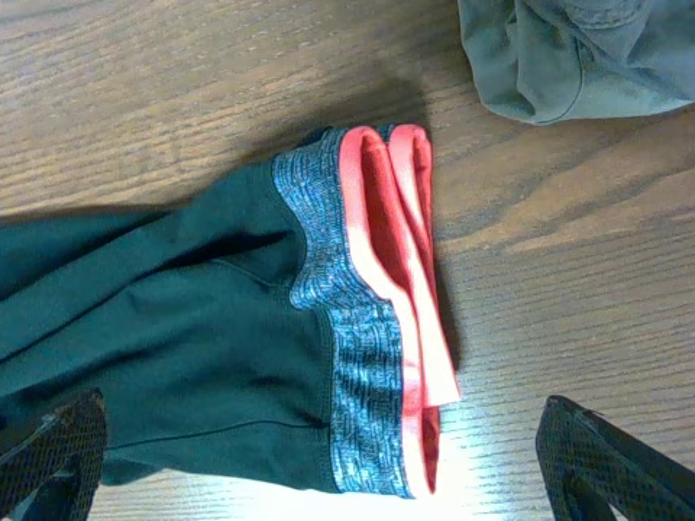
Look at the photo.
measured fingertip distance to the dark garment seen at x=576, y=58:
18.8 cm
